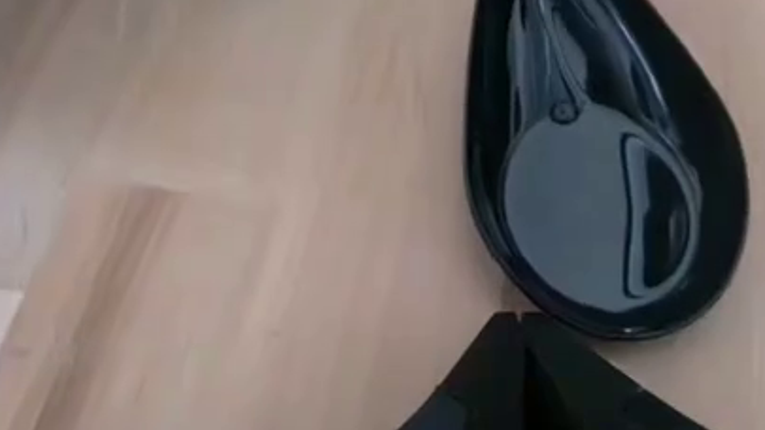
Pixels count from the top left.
In the direction the gripper is pointing, how far off is the teardrop plate at pixel (603,140)? No need to be exact.
Answer: About 17 mm, forward only.
With a tolerance of 25 mm, is the gripper pointed at the teardrop plate at pixel (603,140)?
Answer: no
